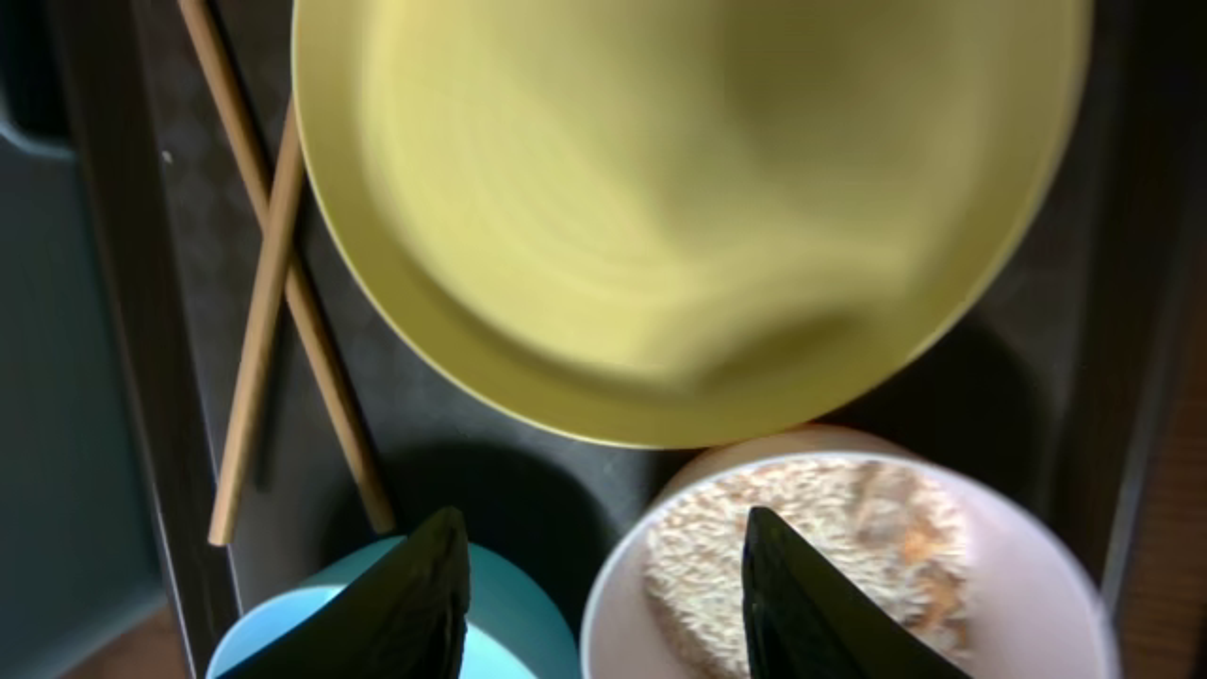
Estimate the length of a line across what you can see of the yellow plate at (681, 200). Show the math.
Physical size ≈ 18.5 cm
Edges: (329, 223), (1026, 223)
Apparent size = 1026 − 329 = 697 px
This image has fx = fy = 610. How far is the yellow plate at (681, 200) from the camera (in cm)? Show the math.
Depth = focal length × physical size / apparent size = 610 × 18.5 / 697 = 16.2 cm
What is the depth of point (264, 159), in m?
0.19
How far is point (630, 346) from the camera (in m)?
0.18
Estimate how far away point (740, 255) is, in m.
0.17
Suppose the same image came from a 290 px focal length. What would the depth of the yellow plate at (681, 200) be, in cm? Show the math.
Depth = focal length × physical size / apparent size = 290 × 18.5 / 697 = 7.7 cm
